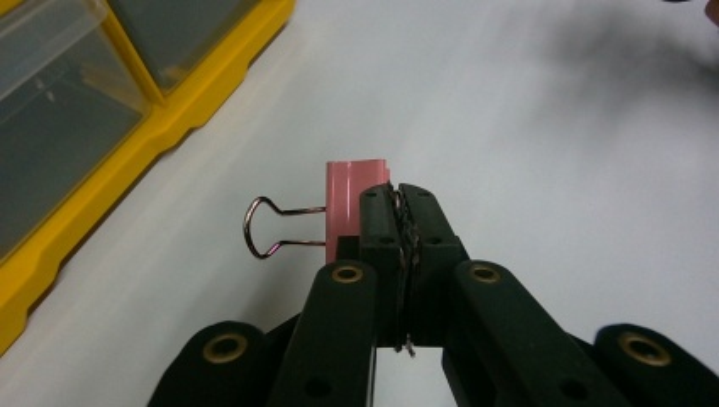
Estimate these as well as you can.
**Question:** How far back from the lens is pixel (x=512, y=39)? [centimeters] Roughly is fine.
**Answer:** 30 cm

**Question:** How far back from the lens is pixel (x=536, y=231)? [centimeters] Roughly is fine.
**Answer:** 22 cm

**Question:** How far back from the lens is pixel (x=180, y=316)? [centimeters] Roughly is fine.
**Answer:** 19 cm

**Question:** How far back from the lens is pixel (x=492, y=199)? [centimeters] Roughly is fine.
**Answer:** 23 cm

